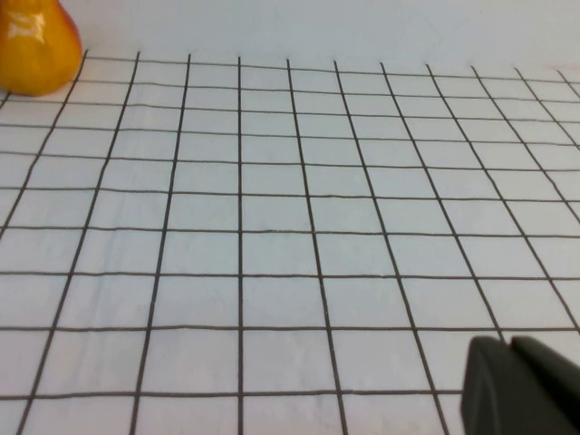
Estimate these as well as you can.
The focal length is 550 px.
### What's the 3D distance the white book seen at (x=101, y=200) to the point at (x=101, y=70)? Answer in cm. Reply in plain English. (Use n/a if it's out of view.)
n/a

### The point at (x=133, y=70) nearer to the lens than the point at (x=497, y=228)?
nope

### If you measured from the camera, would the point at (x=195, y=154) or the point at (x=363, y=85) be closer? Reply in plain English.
Pretty sure it's the point at (x=195, y=154).

